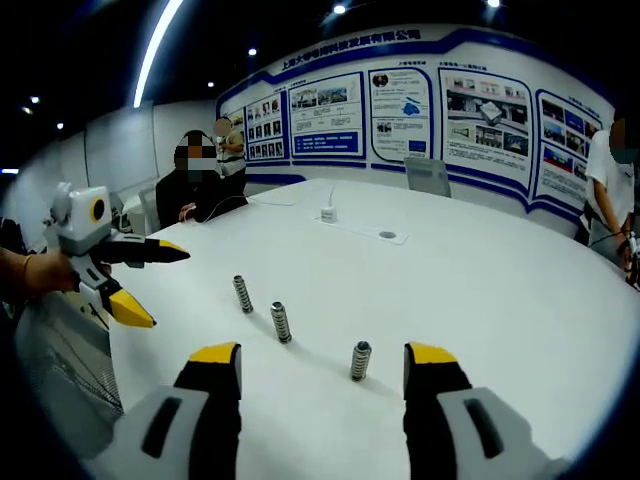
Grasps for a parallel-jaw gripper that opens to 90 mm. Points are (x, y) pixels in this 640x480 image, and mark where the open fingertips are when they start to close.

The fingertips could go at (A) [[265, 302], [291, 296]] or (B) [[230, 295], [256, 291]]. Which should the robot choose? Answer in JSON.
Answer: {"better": "B", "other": "misses"}

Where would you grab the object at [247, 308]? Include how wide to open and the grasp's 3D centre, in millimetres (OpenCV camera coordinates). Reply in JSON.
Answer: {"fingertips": [[230, 299], [255, 292]], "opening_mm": 37, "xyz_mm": [-111, 67, 269]}

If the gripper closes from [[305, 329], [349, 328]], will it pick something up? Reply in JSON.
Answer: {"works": false, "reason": "misses"}

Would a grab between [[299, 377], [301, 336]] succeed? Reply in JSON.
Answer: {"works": false, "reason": "misses"}

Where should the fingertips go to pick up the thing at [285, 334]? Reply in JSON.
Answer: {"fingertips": [[257, 322], [307, 325]]}

